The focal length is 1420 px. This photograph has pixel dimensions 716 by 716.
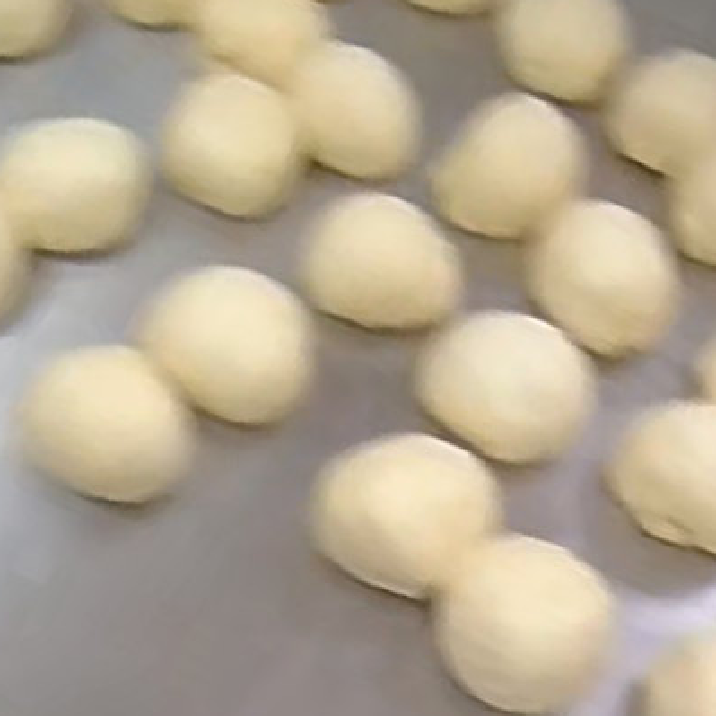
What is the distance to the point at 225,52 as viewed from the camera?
0.632 meters

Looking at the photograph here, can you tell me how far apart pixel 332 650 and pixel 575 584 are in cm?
8.8

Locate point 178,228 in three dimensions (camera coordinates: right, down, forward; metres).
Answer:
(-0.076, -0.055, 0.602)

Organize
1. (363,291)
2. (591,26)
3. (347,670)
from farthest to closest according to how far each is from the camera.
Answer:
1. (591,26)
2. (363,291)
3. (347,670)

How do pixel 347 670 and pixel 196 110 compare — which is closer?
pixel 347 670

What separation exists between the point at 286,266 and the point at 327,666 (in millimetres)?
186

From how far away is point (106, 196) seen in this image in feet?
1.920

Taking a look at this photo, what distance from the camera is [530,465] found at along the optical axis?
0.551m

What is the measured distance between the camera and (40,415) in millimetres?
500

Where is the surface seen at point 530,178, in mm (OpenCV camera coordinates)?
(72, -75, 604)

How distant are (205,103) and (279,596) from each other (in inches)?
8.75

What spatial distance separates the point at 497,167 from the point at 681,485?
15.8 centimetres

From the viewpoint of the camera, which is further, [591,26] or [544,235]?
[591,26]

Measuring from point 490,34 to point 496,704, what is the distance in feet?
1.134

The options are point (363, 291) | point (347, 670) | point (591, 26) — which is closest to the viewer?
point (347, 670)

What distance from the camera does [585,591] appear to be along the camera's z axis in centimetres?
48.5

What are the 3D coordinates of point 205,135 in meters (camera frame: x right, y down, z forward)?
(-0.065, -0.095, 0.604)

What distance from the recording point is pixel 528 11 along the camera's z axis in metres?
0.683

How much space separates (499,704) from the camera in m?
0.483

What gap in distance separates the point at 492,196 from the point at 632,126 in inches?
3.70

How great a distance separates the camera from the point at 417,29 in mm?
700

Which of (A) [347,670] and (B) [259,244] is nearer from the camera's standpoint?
(A) [347,670]

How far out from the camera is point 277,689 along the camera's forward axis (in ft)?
1.601
